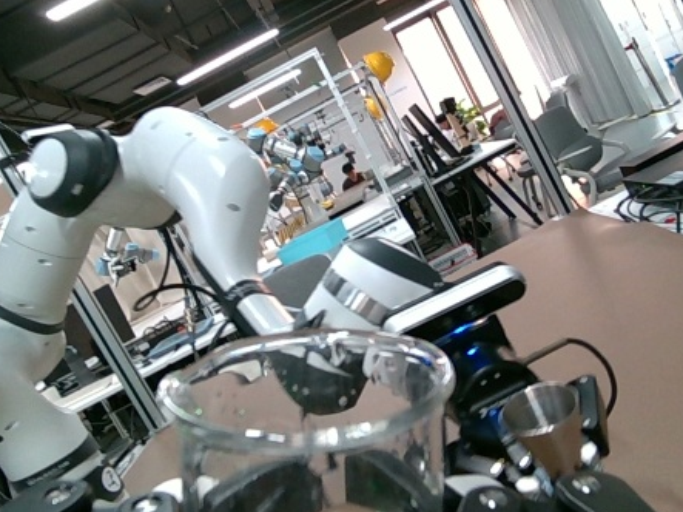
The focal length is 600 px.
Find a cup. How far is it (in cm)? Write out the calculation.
Location: (353, 498)
Endpoints: (182, 461), (443, 461)
Span in pixels = 443 - 182 = 261 px
True span ~ 4.4 cm
Depth = focal length * true span / span in pixels = 600 * 4.4 / 261 = 10.1 cm
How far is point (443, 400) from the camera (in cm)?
10.7
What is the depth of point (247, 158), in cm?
63.8
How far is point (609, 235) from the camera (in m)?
1.183
